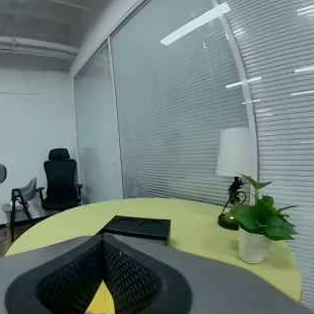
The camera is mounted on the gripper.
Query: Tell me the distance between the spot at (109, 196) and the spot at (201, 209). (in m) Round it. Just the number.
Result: 1.13
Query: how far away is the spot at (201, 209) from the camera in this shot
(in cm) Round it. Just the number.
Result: 81
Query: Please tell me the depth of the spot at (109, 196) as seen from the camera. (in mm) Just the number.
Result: 1633
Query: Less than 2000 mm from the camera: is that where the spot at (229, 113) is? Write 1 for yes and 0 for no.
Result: 1
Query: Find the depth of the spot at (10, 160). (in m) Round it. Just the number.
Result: 1.52
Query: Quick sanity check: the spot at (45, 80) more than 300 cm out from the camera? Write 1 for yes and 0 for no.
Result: 0
